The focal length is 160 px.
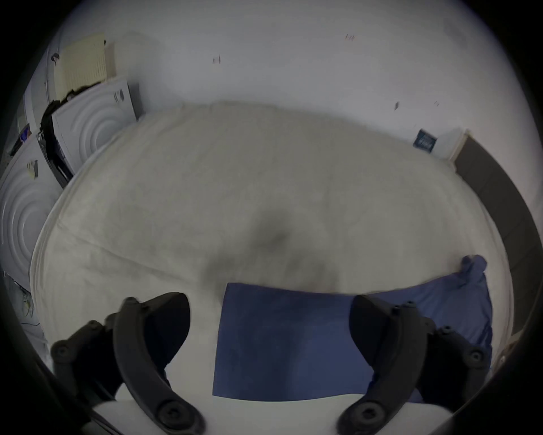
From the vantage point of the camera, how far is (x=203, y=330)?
0.136m

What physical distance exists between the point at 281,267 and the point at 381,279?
5.65 inches

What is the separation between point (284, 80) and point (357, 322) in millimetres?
921

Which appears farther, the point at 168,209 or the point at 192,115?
the point at 192,115

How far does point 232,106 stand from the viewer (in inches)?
23.57

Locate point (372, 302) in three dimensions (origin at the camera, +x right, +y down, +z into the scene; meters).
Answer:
(0.055, 0.045, 0.069)

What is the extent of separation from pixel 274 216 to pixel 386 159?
43.9cm

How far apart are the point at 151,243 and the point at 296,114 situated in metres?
0.649

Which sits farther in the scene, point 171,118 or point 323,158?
point 171,118

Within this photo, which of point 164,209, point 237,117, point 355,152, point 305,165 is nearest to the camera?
point 164,209

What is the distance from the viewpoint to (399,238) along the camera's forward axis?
0.735 ft

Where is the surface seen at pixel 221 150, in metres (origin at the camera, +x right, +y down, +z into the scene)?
(-0.115, -0.154, 0.336)

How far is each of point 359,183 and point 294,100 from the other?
26.22 inches

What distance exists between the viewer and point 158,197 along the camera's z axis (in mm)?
240

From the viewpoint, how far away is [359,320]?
0.072 metres

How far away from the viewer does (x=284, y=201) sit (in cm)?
25.2

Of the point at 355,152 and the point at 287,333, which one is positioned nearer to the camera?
the point at 287,333

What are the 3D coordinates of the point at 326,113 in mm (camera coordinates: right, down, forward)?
(292, -558, 708)

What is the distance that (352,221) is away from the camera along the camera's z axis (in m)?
0.237

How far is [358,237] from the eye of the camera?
22.0 cm

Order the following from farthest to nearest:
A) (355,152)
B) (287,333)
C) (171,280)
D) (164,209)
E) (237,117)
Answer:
(237,117)
(355,152)
(164,209)
(171,280)
(287,333)

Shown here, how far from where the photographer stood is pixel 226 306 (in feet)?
0.510

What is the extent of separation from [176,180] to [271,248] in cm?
22.2
